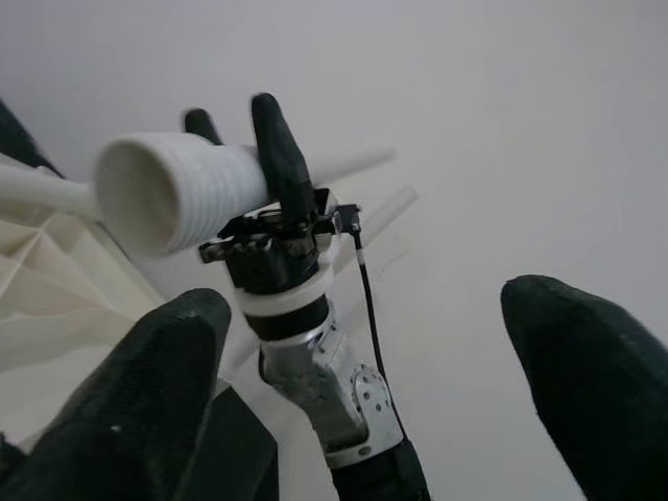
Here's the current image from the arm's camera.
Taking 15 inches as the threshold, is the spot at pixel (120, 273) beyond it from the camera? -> yep
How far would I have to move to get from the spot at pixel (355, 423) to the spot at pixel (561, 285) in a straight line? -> approximately 8.9 inches
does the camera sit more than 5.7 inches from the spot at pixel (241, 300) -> yep
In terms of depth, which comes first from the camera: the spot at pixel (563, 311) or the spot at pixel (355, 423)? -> the spot at pixel (563, 311)
